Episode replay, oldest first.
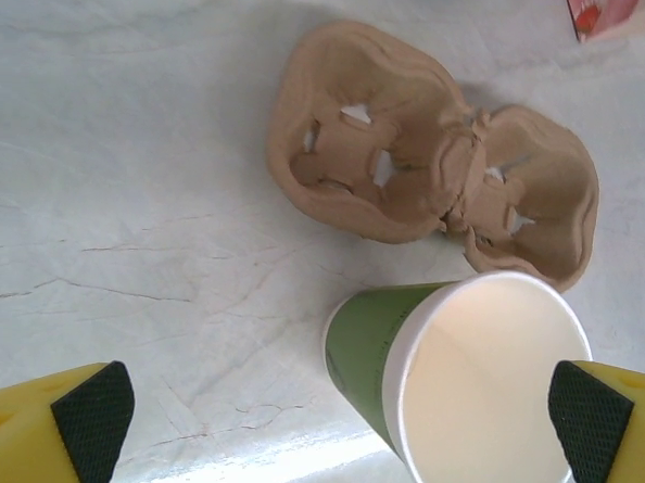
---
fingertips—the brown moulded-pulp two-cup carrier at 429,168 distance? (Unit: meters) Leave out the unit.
0.162

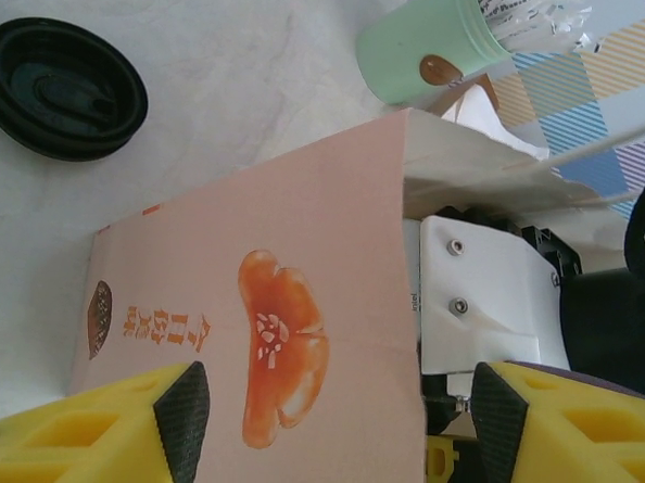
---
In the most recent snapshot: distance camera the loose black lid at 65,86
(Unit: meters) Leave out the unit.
0.275

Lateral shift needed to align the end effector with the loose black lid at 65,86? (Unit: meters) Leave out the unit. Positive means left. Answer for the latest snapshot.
+0.176

